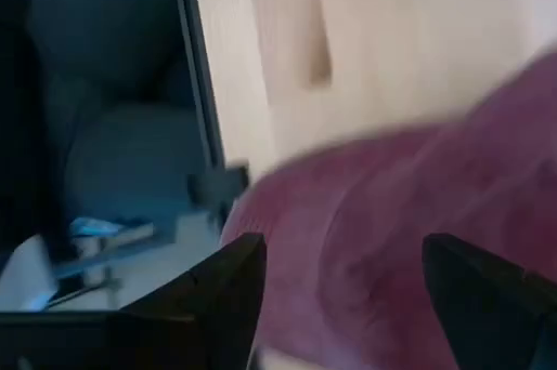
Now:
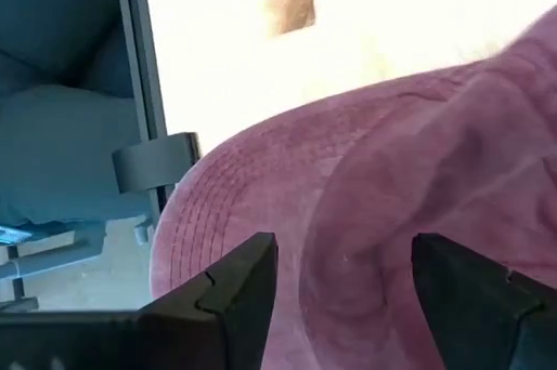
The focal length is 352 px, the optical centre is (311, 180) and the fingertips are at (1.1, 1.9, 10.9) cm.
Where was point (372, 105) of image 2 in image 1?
[370, 154]
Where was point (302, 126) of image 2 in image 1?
[322, 166]
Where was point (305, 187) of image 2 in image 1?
[324, 210]
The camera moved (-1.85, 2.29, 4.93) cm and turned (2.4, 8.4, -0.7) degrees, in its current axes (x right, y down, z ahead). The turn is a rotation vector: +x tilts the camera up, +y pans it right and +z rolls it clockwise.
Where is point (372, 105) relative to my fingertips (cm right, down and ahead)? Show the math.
In image 1: (370, 154)
Lens distortion: small
Without the rotation = (370, 154) rotated by (-2.4, -8.4, 0.7) degrees = (318, 169)
Parallax in y = 169 - 105 = 64 px
Pixels from centre = 169 - 180 = -11 px
Depth = (focal length * move down - pixels from centre * move ahead) / parallax = (352 * 2.29 - (-11) * 4.93) / 64 = (806.08 - (-54.23)) / 64 = 860.31 / 64 = 13.4 cm
Right of the camera = (x - centre x) * depth / focal length = (372 - 311) * 13.4 / 352 = 2.3 cm
Down from the camera = (y - centre y) * depth / focal length = (105 - 180) * 13.4 / 352 = -2.9 cm
From the fingertips = (right, down, depth) - fingertips = (2.3, -2.9, 13.4) - (1.1, 1.9, 10.9) = (1.2, -4.8, 2.5) cm
If I closed now, would that point be between the fingertips? no
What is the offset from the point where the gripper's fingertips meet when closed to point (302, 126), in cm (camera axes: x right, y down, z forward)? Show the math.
In image 1: (322, 166)
Lens distortion: small
Without the rotation = (322, 166) rotated by (-2.4, -8.4, 0.7) degrees = (270, 181)
Parallax in y = 181 - 126 = 55 px
Pixels from centre = 181 - 180 = 1 px
Depth = (focal length * move down - pixels from centre * move ahead) / parallax = (352 * 2.29 - 1 * 4.93) / 55 = (806.08 - 4.93) / 55 = 801.15 / 55 = 14.6 cm
Right of the camera = (x - centre x) * depth / focal length = (302 - 311) * 14.6 / 352 = -0.4 cm
Down from the camera = (y - centre y) * depth / focal length = (126 - 180) * 14.6 / 352 = -2.2 cm
From the fingertips = (right, down, depth) - fingertips = (-0.4, -2.2, 14.6) - (1.1, 1.9, 10.9) = (-1.5, -4.1, 3.7) cm
If I closed now, would that point be between the fingertips? no
